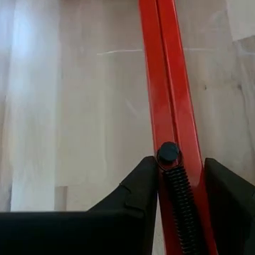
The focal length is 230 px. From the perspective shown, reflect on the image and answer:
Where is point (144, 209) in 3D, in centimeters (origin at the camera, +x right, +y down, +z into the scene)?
(0.5, 2.3, 6.4)

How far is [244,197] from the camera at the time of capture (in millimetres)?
63

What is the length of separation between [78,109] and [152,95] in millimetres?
80

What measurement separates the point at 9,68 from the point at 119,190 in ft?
0.629

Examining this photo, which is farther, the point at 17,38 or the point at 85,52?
the point at 17,38

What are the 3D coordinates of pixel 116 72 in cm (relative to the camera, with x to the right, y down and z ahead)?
(-0.7, -3.8, 16.3)

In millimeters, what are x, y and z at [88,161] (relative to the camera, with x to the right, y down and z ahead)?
(-26, 23, 161)

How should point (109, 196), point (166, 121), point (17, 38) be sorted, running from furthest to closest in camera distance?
point (17, 38) → point (166, 121) → point (109, 196)

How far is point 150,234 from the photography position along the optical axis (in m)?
0.076

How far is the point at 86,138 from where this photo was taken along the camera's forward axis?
0.541 ft

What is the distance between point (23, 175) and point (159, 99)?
0.136 metres

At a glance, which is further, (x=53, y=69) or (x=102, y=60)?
(x=53, y=69)

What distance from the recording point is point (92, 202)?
15.3 centimetres

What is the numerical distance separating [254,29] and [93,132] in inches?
4.61

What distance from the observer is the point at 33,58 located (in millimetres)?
208

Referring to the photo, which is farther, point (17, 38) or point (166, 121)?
point (17, 38)

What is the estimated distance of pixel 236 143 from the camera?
113 millimetres

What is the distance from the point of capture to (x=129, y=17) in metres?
0.167

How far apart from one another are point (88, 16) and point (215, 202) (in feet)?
0.550

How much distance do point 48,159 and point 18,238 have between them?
0.147m

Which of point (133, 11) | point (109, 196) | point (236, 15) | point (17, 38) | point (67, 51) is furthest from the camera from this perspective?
point (17, 38)

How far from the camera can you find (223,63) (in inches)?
4.85

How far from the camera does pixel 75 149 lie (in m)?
0.168
